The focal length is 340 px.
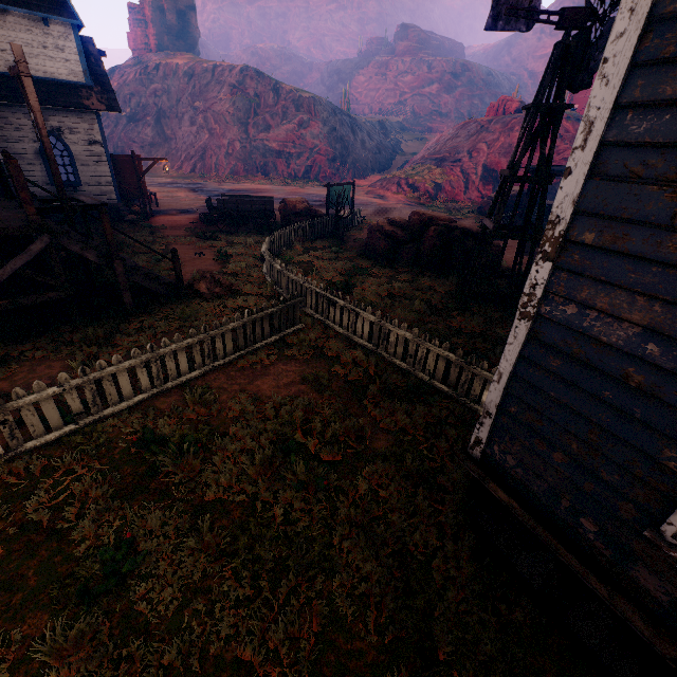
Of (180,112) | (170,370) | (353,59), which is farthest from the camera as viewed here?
(353,59)

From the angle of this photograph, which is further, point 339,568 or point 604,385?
point 339,568

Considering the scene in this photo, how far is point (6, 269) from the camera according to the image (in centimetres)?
668

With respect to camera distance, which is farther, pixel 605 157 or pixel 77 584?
pixel 77 584

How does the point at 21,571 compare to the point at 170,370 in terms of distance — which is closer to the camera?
the point at 21,571

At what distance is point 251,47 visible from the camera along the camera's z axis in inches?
2995

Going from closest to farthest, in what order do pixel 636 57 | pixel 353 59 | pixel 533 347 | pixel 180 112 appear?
pixel 636 57
pixel 533 347
pixel 180 112
pixel 353 59

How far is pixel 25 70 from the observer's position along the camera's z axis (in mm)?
7105

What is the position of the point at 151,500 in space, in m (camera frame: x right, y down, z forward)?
(-2.42, 2.10, 4.39)

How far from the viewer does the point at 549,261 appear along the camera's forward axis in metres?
2.77

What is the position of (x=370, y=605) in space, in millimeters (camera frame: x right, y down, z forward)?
(345, 2859, 3623)

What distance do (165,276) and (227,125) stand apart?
135 ft

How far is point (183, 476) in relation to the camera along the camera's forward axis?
185 inches

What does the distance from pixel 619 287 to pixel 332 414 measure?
4324mm

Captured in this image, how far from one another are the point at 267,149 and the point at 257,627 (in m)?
47.4

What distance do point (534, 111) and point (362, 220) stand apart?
13018 mm

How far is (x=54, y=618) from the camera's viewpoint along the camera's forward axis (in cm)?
306

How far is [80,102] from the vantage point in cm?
1459

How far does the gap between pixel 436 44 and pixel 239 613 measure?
94.7 metres

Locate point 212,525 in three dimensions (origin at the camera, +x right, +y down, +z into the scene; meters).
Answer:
(-1.56, 2.30, 4.16)

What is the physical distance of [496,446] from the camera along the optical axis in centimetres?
367

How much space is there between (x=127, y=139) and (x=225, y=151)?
52.8 feet

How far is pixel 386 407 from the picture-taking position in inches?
245
